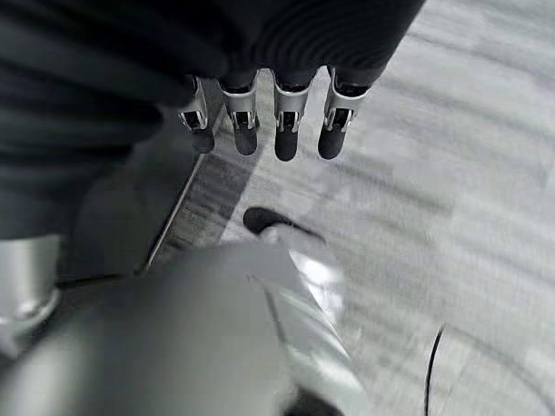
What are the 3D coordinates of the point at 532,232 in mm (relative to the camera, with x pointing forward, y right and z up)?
(593, 506, -50)

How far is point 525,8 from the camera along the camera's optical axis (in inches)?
26.08

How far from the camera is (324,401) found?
6.13 inches

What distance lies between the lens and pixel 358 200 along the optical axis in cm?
62.7

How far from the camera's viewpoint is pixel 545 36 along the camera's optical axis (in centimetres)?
65.1

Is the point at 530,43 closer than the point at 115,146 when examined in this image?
No

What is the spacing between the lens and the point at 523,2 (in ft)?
2.181

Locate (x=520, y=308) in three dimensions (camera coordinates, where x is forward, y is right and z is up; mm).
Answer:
(573, 472, -196)

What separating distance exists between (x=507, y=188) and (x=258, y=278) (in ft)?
2.163

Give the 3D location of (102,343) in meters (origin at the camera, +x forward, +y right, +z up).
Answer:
(0.097, -0.061, -0.048)

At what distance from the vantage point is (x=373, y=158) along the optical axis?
63.8 centimetres

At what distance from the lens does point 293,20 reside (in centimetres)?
6.3

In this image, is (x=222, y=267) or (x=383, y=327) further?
(x=383, y=327)

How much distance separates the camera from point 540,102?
63.1 cm

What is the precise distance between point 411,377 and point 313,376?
53.8 centimetres

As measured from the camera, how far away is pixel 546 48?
0.647 metres

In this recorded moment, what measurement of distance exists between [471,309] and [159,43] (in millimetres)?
701

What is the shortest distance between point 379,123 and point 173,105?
650mm

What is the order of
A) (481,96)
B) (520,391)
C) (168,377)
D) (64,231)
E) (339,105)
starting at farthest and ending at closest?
1. (481,96)
2. (520,391)
3. (339,105)
4. (168,377)
5. (64,231)

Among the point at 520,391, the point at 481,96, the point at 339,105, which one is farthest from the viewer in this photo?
the point at 481,96

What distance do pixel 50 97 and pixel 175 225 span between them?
0.637m

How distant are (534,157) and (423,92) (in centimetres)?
25.8

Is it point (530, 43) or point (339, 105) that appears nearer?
point (339, 105)
